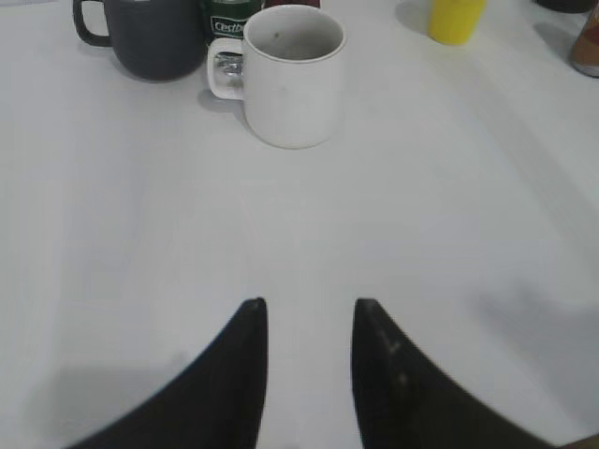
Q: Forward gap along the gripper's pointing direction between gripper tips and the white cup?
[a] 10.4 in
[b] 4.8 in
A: a
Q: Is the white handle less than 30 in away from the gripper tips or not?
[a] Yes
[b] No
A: a
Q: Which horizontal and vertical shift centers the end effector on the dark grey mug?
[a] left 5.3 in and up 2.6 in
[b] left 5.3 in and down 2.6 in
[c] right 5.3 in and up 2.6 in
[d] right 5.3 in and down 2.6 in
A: a
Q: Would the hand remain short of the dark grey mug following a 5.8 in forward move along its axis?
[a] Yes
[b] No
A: a
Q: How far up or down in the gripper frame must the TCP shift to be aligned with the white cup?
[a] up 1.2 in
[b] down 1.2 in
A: a
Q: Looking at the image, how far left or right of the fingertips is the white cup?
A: left 0.4 in
